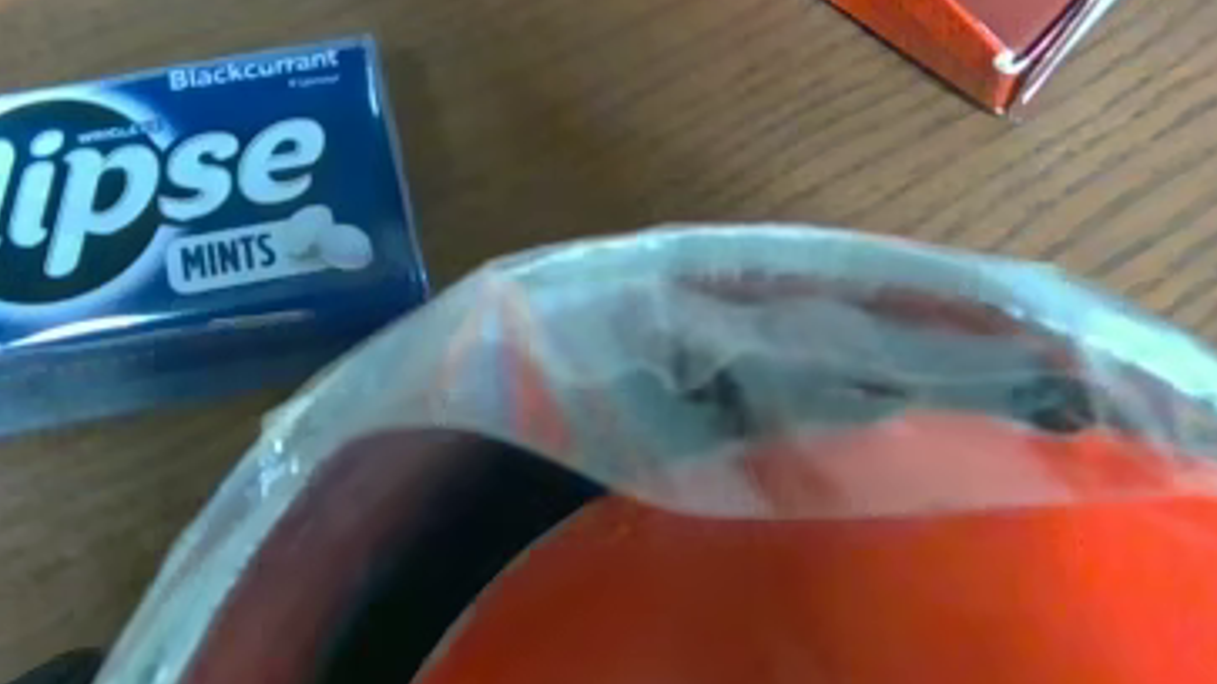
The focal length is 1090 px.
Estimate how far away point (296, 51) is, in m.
0.136
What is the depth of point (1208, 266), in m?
0.165
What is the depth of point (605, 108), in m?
0.164
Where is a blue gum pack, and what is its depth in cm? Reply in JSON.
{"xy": [88, 249], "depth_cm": 12.4}
